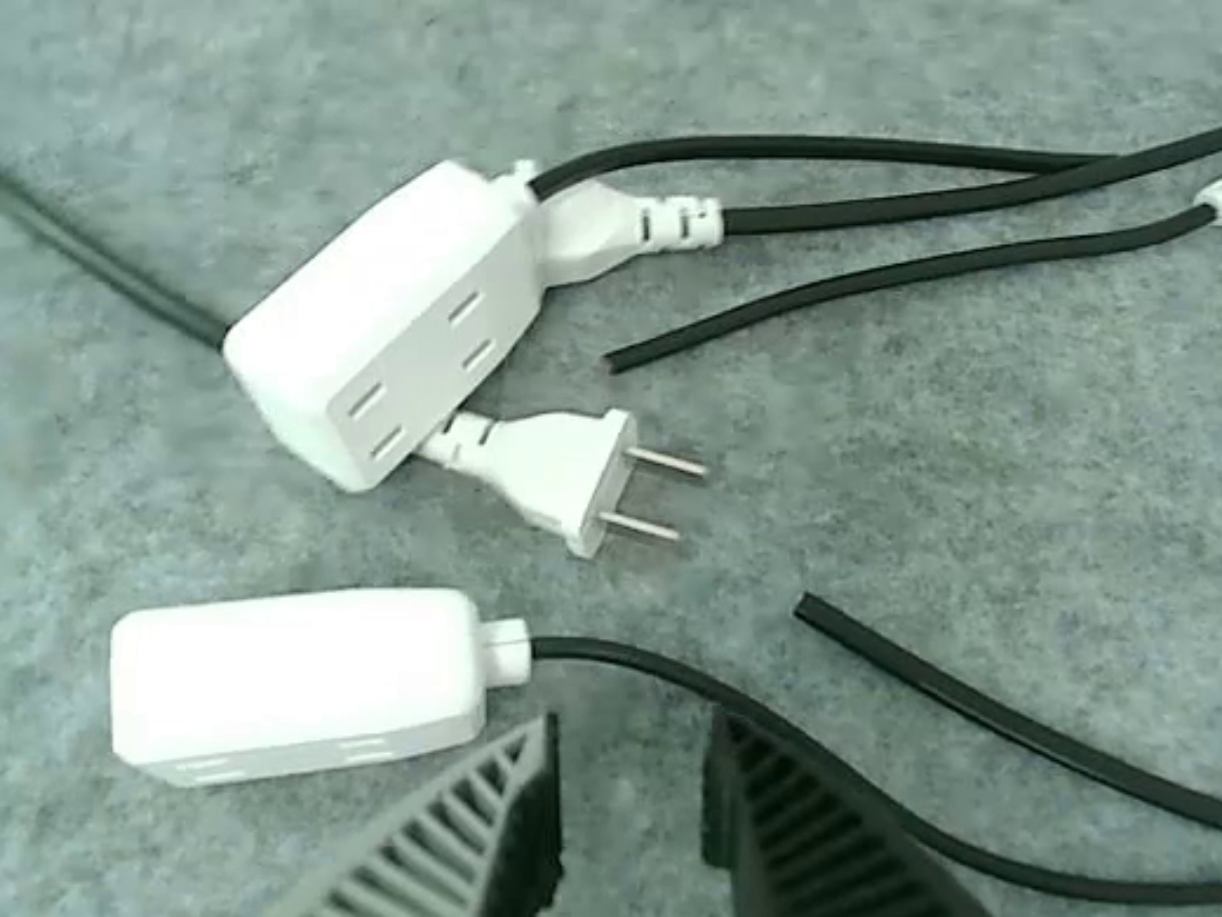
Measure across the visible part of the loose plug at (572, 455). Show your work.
Physical size ≈ 2.2 cm
Endpoints: (529, 523), (598, 417)
Apparent size = sqrt((598 - 529)^2 + (523 - 417)^2) = 126 px
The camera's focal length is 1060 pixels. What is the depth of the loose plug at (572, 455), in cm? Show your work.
Depth = focal length * physical size / apparent size = 1060 * 2.2 / 126 = 18.5 cm
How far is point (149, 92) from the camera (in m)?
0.216
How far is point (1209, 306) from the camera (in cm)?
21.7
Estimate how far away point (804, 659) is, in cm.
18.5
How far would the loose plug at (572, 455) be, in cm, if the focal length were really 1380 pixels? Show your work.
Depth = focal length * physical size / apparent size = 1380 * 2.2 / 126 = 24.1 cm
